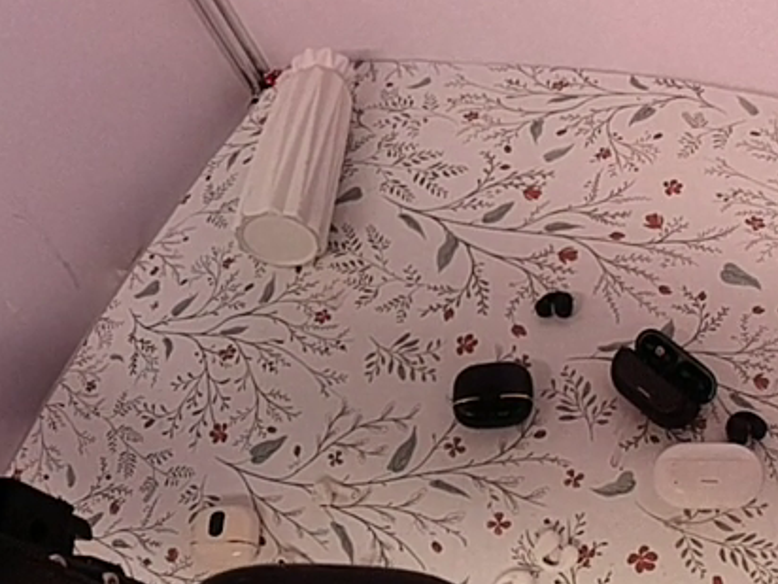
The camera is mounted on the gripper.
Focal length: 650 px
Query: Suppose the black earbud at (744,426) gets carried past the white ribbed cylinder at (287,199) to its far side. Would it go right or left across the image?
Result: left
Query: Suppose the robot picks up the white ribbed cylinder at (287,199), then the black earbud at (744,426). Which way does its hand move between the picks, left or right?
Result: right
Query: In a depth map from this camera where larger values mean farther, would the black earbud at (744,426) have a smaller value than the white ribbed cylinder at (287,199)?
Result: yes
